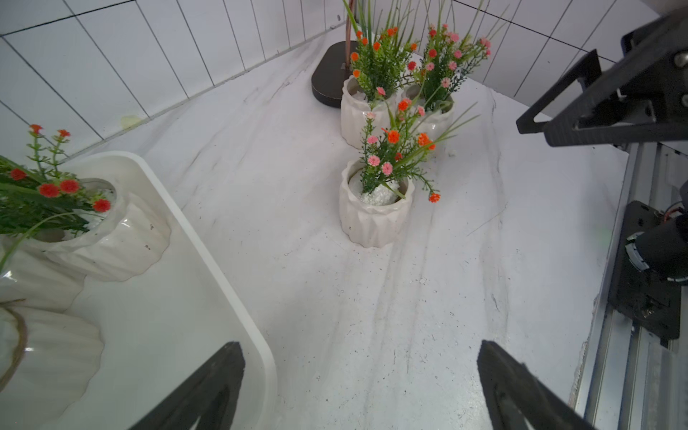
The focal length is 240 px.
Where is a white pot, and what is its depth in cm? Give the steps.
Pixel: (371, 224)
Edges: (339, 194), (404, 219)
Apparent size = √((404 − 339)² + (219 − 194)²) = 70 px
Physical size ≈ 8.2 cm
Depth = focal length × physical size / apparent size = 240 × 8.2 / 70 = 28.1 cm
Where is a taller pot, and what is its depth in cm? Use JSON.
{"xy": [354, 108], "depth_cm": 36.0}
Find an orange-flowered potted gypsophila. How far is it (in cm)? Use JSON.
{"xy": [381, 57], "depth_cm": 30.8}
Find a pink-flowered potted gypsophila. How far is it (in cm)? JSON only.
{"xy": [366, 180], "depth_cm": 24.4}
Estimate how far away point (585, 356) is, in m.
0.275
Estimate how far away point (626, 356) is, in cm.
27.8
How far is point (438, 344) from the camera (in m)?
0.269
